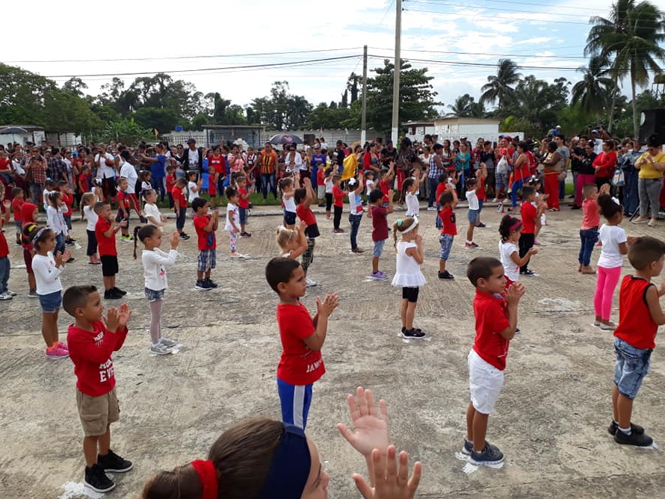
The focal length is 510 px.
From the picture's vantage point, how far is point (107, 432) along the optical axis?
12.4ft

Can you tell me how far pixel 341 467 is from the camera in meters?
3.90

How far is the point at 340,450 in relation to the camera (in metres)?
4.12

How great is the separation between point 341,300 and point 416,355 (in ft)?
7.35

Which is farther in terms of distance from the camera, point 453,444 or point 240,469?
point 453,444

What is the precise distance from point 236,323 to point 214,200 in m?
9.89

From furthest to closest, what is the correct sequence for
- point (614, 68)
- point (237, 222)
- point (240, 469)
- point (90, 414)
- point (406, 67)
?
1. point (406, 67)
2. point (614, 68)
3. point (237, 222)
4. point (90, 414)
5. point (240, 469)

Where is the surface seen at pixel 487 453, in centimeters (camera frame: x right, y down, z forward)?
(118, 155, 391)

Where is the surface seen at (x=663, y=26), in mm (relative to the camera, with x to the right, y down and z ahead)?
(21120, -14249, 32926)

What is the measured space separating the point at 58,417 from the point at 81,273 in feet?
17.4

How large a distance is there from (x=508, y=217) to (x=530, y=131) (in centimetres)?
4392

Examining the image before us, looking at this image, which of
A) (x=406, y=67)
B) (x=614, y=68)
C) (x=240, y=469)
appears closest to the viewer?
(x=240, y=469)

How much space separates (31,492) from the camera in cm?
367

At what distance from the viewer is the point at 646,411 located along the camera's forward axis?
4.58m

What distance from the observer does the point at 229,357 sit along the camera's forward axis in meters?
5.86

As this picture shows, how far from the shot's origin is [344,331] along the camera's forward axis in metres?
6.58

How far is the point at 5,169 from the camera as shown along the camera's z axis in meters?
15.3

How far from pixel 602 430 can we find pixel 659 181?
10.3 metres

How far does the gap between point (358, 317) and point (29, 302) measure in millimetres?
5115

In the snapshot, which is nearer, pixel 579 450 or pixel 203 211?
pixel 579 450

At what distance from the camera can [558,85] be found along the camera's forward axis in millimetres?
57889

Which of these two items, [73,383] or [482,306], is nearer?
[482,306]

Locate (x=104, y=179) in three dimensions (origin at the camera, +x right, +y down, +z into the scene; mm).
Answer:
(-6839, -2100, 15411)
